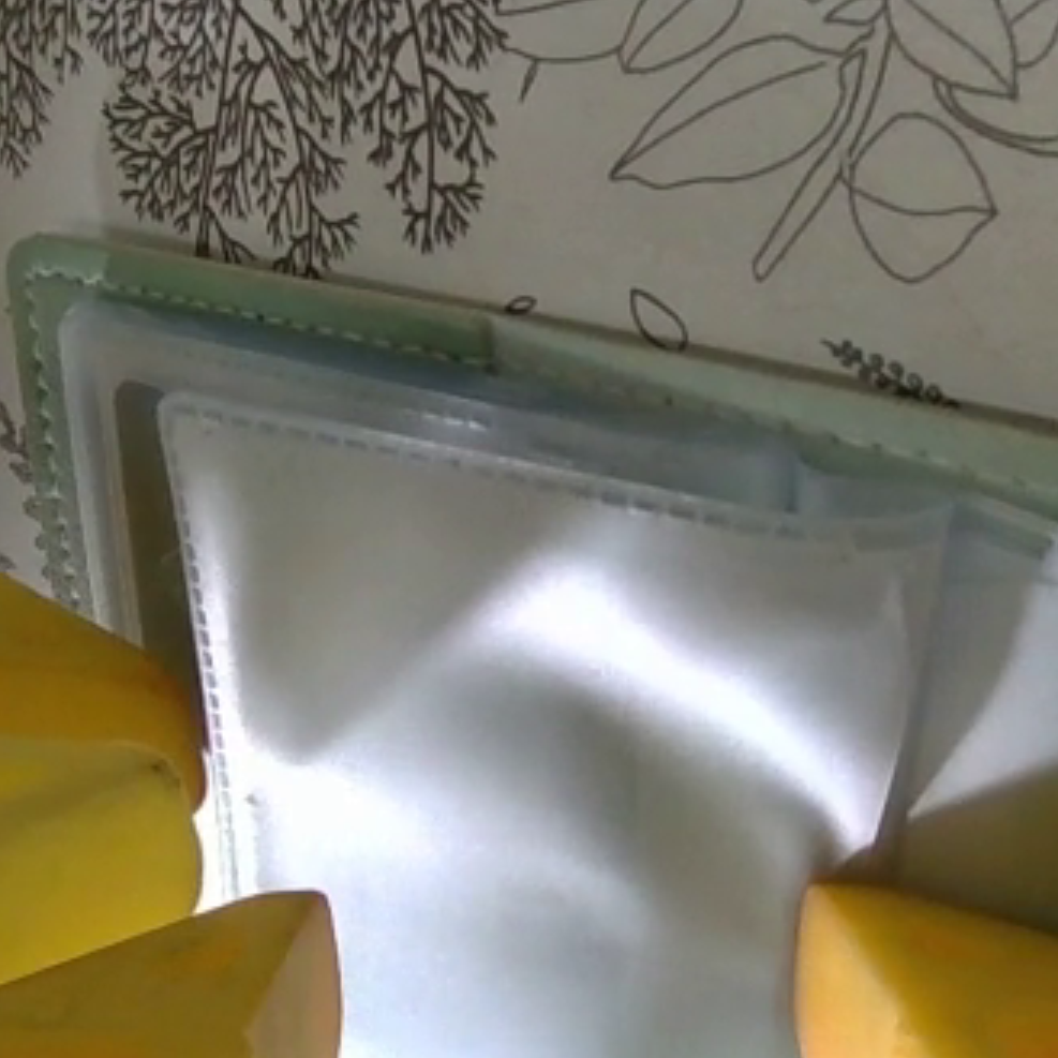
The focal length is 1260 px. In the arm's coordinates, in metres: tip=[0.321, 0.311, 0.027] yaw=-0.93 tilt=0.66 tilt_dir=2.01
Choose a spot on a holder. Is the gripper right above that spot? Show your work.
Holder: pixel (583, 358)
Where the gripper would land: (632, 894)
Error right in the image ≈ -0.008 m
Error up in the image ≈ 0.042 m
Image right, in the arm's axes = (cos(yaw), sin(yaw)) = (cos(-0.93), sin(-0.93)) = (0.598, -0.802)
Image up, in the arm's axes = (-sin(yaw), cos(yaw)) = (0.802, 0.598)
Move = error right × image right + error up × image up = -0.008 × (0.598, -0.802) + 0.042 × (0.802, 0.598) = (0.029, 0.032) m
Goal = tip + move = (0.321, 0.311) + (0.029, 0.032) = (0.350, 0.343) m
Distance to move = √(0.029² + 0.032²) = 0.043 m
Lined up (within 0.02 m)? 0.043 ≥ 0.02, so no
